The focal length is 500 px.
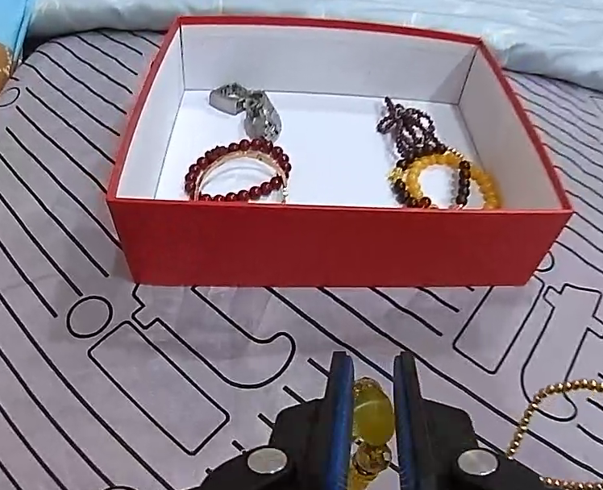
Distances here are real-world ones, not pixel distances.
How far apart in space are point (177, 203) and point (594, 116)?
0.387 metres

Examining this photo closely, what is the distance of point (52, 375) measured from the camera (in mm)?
222

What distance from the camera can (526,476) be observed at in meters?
0.069

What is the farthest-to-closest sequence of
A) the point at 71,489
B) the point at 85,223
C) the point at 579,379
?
the point at 85,223 → the point at 579,379 → the point at 71,489

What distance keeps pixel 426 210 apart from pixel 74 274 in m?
0.192

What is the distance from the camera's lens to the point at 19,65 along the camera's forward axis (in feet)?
1.308

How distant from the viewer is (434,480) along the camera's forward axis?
7.4cm

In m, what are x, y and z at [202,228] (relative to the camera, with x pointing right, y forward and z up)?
(-0.045, 0.222, 0.007)

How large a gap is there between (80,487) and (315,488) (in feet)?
0.560

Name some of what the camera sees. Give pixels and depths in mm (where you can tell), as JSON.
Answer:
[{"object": "red box", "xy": [340, 230], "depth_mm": 225}, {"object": "metal watch band", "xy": [251, 109]}, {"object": "amber bracelet", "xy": [445, 181]}, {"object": "dark purple bead string", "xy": [409, 129]}, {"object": "red bead bracelet", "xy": [239, 173]}]

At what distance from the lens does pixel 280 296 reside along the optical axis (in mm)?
261

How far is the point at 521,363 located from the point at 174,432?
0.182m

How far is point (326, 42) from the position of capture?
1.113 feet

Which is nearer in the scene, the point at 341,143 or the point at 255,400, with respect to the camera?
the point at 255,400

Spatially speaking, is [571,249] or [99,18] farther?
[99,18]

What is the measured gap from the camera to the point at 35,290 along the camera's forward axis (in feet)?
0.818

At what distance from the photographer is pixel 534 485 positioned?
0.067m

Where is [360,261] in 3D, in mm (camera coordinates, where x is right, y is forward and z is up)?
(29, 247, -8)
